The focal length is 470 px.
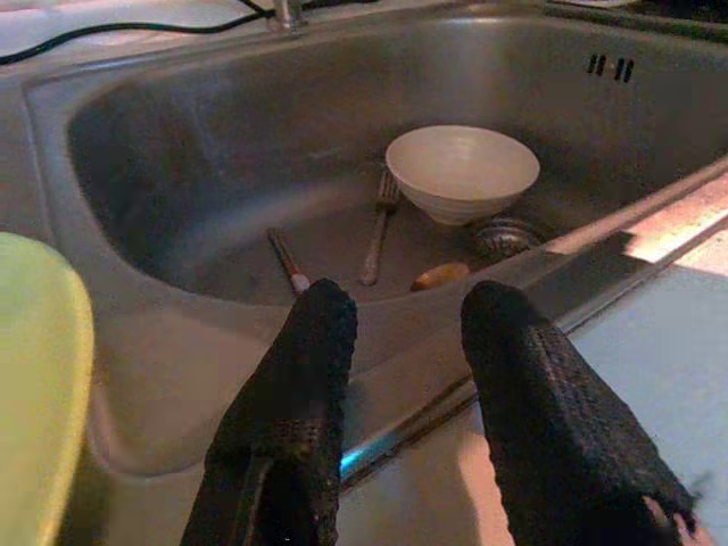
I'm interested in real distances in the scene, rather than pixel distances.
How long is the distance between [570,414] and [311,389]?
36 millimetres

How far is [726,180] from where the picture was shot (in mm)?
191

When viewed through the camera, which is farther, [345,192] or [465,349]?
[345,192]

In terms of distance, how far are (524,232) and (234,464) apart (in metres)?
0.486

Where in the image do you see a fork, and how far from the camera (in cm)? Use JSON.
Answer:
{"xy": [377, 233], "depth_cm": 48.2}

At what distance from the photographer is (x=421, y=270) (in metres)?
0.450

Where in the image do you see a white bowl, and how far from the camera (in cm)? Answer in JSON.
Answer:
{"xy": [461, 171], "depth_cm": 51.0}

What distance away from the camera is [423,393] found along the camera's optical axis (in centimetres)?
10.9

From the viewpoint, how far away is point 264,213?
1.596 ft

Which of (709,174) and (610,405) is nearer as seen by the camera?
(610,405)

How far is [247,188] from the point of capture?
46.9cm

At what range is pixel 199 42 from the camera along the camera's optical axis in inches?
17.45

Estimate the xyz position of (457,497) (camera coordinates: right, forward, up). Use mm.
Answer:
(20, 97, -47)

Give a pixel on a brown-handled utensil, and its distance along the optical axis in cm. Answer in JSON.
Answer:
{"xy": [286, 259], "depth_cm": 45.6}

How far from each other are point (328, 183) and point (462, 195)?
149 millimetres

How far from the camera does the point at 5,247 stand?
146mm

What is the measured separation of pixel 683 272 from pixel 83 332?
18.4 centimetres

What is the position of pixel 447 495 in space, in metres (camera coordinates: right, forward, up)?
(0.017, 0.097, -0.046)

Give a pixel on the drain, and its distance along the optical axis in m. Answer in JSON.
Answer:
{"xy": [506, 238], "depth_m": 0.496}

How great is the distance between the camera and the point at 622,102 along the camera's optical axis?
0.443 meters

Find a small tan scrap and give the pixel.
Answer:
[439, 276]

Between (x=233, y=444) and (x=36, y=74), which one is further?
(x=36, y=74)
